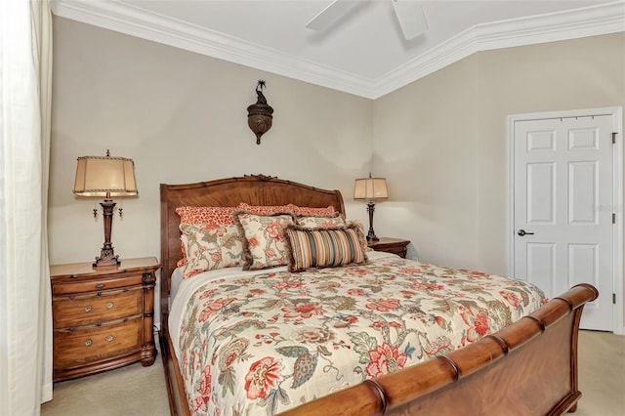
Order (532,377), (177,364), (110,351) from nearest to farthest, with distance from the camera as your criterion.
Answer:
(532,377) < (177,364) < (110,351)

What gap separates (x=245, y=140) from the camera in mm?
3340

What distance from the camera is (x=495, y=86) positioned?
3.25 meters

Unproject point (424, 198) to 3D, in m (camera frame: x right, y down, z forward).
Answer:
(1.36, -0.11, 3.79)

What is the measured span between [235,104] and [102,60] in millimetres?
1182

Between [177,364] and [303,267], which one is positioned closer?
[177,364]

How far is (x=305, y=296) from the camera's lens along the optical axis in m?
1.63

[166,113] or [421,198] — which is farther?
[421,198]

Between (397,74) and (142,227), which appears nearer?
(142,227)

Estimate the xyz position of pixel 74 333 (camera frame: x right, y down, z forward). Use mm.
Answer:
(-1608, 848, 2105)

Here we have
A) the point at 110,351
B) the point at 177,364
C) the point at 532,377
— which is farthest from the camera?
the point at 110,351

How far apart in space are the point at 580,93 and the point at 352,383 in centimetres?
355

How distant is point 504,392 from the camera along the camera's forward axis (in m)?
1.24

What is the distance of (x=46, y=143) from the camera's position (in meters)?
1.96

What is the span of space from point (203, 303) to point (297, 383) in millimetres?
856

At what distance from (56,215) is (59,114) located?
0.80m

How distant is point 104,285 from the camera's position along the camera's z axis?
2.18 metres

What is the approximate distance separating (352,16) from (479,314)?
8.66ft

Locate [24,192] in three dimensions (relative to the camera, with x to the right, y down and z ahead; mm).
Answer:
(-1418, -75, 1535)

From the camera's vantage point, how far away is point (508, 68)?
3195 mm

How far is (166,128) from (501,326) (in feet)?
9.82

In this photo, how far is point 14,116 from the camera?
152cm

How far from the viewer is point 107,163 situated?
226cm
